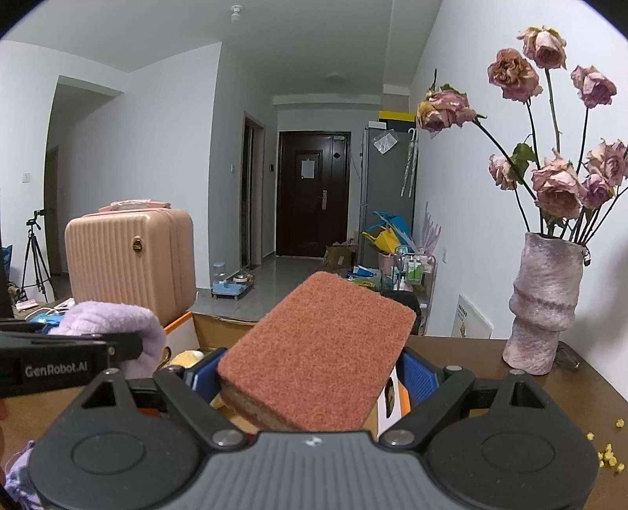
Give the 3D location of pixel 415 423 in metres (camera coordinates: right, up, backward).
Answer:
(0.024, -0.034, -0.062)

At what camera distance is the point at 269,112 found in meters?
3.899

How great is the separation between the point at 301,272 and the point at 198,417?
396.4 cm

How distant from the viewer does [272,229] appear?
4.820m

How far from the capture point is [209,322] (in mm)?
458

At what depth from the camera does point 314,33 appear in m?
2.064

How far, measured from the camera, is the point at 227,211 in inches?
122.69

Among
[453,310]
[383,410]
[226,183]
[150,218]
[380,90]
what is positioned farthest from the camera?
[380,90]

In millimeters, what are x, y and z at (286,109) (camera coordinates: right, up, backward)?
(-467, 2877, -4204)

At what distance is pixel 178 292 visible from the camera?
537mm

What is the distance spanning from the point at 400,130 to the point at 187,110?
7.176ft

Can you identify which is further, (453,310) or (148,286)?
(453,310)

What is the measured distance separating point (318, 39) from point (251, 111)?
140.3 cm

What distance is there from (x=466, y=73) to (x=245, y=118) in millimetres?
2787

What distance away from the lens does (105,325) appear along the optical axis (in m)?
0.147

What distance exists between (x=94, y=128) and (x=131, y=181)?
3.635 ft

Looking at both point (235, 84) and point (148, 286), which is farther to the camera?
point (235, 84)

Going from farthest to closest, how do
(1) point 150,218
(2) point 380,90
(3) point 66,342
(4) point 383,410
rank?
(2) point 380,90
(1) point 150,218
(4) point 383,410
(3) point 66,342

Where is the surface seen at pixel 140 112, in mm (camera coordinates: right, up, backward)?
(-1929, 1890, -2397)

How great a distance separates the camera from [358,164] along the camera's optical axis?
14.486 ft

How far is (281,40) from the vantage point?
2200mm

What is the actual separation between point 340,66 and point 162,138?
2.252 m

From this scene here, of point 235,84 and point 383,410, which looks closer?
point 383,410
